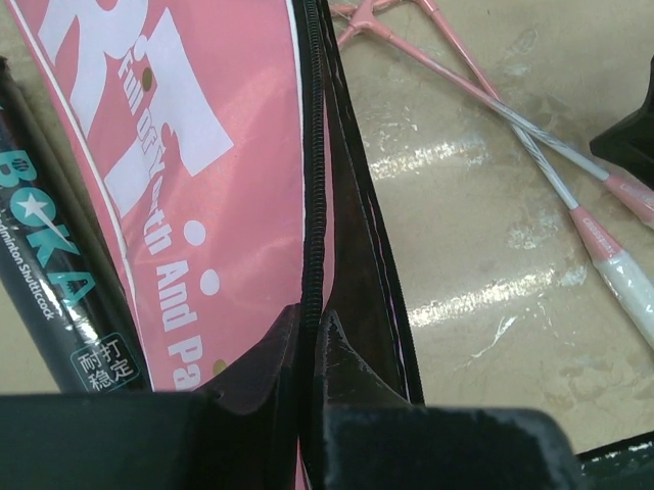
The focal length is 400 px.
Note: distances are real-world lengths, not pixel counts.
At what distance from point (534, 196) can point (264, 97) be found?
0.790ft

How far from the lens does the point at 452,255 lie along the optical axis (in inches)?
12.44

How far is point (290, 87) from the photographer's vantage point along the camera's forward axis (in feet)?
0.509

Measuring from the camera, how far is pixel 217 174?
6.87 inches

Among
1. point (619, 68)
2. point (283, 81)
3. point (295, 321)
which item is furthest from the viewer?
point (619, 68)

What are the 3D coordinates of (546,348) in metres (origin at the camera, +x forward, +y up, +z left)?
(0.318, -0.081, -0.171)

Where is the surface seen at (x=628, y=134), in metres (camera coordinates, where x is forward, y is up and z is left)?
(0.234, 0.068, -0.175)

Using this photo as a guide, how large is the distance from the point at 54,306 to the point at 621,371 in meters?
0.425

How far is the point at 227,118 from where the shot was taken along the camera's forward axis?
17.1 centimetres

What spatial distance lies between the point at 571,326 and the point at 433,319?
111 mm

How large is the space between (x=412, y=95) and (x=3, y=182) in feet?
0.967

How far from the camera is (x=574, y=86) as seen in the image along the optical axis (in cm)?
30.8

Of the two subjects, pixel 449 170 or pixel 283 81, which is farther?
pixel 449 170

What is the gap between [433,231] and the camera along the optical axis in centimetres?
31.5

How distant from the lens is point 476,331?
0.318 m

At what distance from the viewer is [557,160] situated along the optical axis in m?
0.311

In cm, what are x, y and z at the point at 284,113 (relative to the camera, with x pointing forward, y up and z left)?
(15.7, 5.3, 1.9)

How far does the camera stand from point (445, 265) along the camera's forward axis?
1.038 ft

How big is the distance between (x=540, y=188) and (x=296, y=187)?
0.782 ft

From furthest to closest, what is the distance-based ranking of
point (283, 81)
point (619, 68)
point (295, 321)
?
point (619, 68) > point (283, 81) > point (295, 321)

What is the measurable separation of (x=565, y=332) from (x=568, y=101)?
18.3cm

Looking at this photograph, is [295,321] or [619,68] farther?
[619,68]
